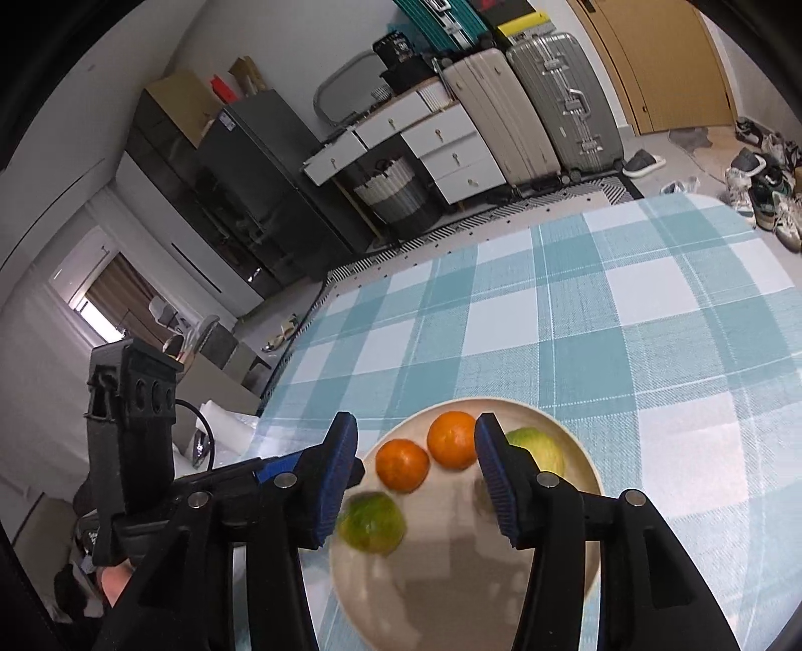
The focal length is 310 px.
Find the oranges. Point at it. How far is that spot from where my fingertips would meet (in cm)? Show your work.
Where the fingertips would meet: pixel (417, 431), depth ≈ 12.9 cm
Oranges: pixel (402, 462), depth ≈ 21.8 cm
Forward = object depth - fingertip depth = 21.8 - 12.9 = 8.9 cm
Right of the fingertips ≈ -1.0 cm
Down from the fingertips ≈ 5.0 cm
Total distance = sqrt(forward^2 + right^2 + down^2) = sqrt(8.9^2 + (-1.0)^2 + 5.0^2) = 10.3 cm
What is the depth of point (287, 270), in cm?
274.0
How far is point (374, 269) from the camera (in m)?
1.912
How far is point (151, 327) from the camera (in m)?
3.311
